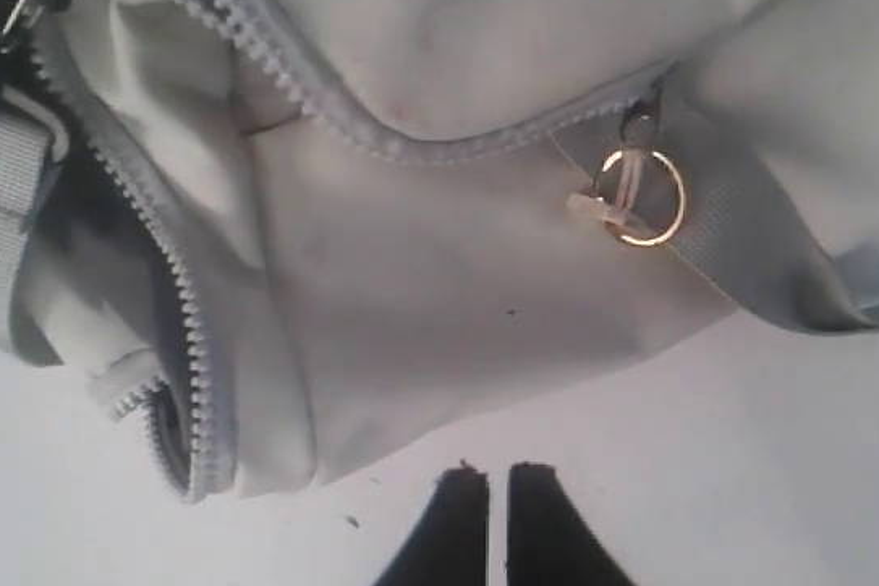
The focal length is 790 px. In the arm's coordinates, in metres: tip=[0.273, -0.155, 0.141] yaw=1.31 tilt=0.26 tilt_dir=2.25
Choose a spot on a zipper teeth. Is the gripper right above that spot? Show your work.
Zipper teeth: pixel (138, 195)
Going straight down, the gripper lands at: (427, 355)
Error right in the picture ~ -0.073 m
Error up in the picture ~ 0.047 m
Picture right, in the arm's axes = (cos(yaw), sin(yaw)) = (cos(1.31), sin(1.31)) = (0.258, 0.966)
Picture up, in the arm's axes = (-sin(yaw), cos(yaw)) = (-0.966, 0.258)
Move = error right * picture right + error up * picture up = -0.073 * (0.258, 0.966) + 0.047 * (-0.966, 0.258) = (-0.064, -0.058) m
New position = tip + move = (0.273, -0.155) + (-0.064, -0.058) = (0.209, -0.213) m
Length of the move = sqrt((-0.064)**2 + (-0.058)**2) = 0.086 m
Lined up (within 0.02 m)? 0.086 >= 0.02, so no
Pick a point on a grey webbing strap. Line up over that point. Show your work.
Grey webbing strap: pixel (747, 238)
Going straight down, the gripper lands at: (427, 355)
Error right in the picture ~ 0.097 m
Error up in the picture ~ 0.033 m
Picture right, in the arm's axes = (cos(yaw), sin(yaw)) = (cos(1.31), sin(1.31)) = (0.258, 0.966)
Picture up, in the arm's axes = (-sin(yaw), cos(yaw)) = (-0.966, 0.258)
Move = error right * picture right + error up * picture up = 0.097 * (0.258, 0.966) + 0.033 * (-0.966, 0.258) = (-0.007, 0.102) m
New position = tip + move = (0.273, -0.155) + (-0.007, 0.102) = (0.266, -0.053) m
Length of the move = sqrt((-0.007)**2 + 0.102**2) = 0.102 m
Lined up before moving (within 0.02 m)? 0.102 >= 0.02, so no
